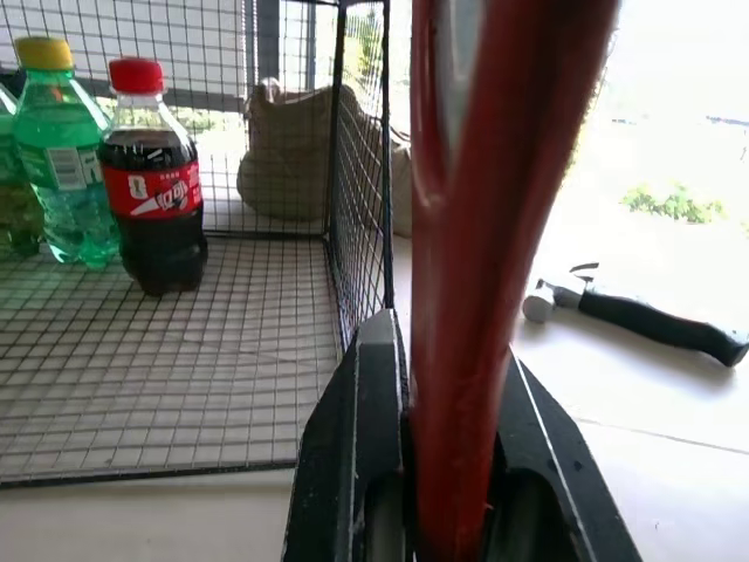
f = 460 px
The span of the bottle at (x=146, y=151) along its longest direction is 15.1 centimetres.
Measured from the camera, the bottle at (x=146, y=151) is 28.0 centimetres away.
